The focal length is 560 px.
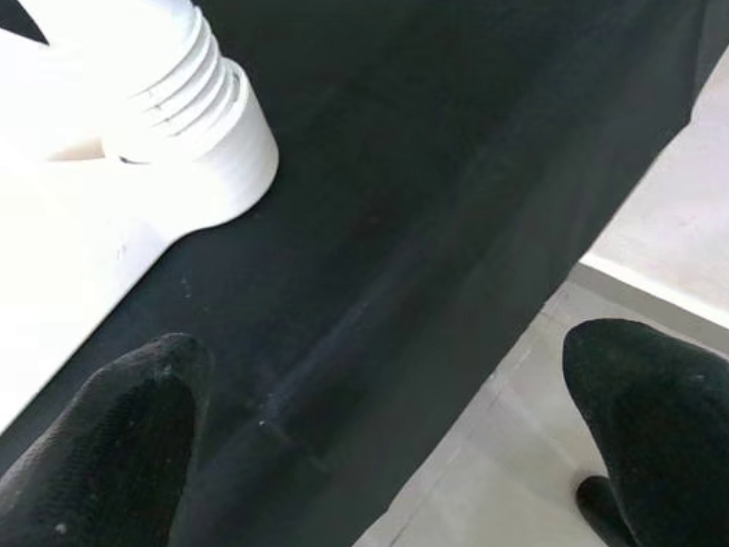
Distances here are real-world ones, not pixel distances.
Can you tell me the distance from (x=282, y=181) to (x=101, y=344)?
105 mm

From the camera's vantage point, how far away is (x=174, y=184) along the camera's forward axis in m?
0.223

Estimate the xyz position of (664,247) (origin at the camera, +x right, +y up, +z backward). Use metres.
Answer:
(0.422, 0.035, -0.809)

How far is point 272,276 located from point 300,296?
0.016 meters

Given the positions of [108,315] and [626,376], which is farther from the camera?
[108,315]

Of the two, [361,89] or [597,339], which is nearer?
[597,339]

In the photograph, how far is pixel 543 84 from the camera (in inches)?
10.07

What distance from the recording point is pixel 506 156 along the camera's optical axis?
0.246 m

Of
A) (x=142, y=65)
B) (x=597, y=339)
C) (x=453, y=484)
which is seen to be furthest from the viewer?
(x=453, y=484)

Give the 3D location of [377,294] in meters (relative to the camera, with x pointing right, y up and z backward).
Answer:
(0.005, -0.009, -0.222)

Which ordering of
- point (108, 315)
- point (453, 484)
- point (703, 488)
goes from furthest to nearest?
1. point (453, 484)
2. point (108, 315)
3. point (703, 488)

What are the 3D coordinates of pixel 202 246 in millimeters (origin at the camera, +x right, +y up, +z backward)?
(-72, 12, -250)

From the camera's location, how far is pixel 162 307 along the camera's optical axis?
238 millimetres

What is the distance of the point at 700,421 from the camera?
0.230 feet

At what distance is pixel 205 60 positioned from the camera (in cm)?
19.9

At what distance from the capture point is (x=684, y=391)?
0.074 m

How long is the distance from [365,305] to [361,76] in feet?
0.408

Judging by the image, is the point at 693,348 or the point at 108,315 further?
the point at 108,315

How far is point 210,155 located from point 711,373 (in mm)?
183

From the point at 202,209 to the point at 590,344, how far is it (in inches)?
7.20

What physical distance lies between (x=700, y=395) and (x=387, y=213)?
0.175 m

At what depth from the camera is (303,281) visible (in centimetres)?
23.1

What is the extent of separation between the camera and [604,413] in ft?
0.285
